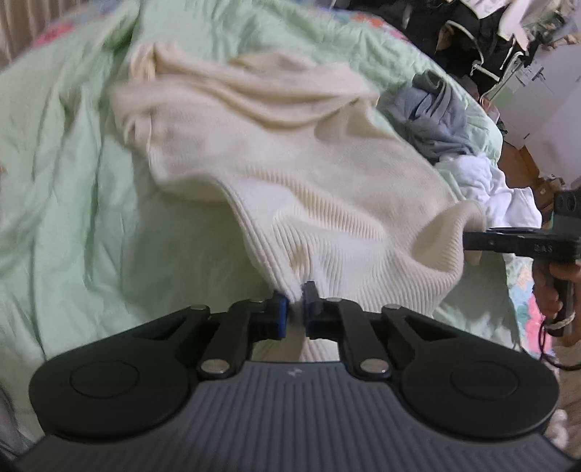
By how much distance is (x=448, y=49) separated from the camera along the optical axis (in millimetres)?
1151

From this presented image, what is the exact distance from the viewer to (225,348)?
0.068m

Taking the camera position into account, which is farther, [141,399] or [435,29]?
[435,29]

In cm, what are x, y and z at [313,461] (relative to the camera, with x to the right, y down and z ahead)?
(0.3, 4.1, 3.5)

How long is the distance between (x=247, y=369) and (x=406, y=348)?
46mm

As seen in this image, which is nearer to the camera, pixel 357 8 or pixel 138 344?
pixel 138 344

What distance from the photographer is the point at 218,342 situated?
71 mm

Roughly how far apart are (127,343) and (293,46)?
57.5 cm

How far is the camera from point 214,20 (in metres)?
0.402

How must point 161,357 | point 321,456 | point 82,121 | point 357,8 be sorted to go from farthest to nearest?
point 357,8
point 82,121
point 161,357
point 321,456

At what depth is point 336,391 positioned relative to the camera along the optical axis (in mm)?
54

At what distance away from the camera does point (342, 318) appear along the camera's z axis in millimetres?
90

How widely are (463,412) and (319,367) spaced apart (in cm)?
3.9

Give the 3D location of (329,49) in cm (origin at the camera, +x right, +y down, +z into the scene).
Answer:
(7.4, -39.6, 48.1)

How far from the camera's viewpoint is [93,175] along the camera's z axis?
25.4 centimetres

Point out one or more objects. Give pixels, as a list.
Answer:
- cream ribbed-knit sweater [291, 160]

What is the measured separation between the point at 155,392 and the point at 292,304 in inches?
3.13

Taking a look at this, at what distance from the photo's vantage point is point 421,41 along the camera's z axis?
3.479 feet
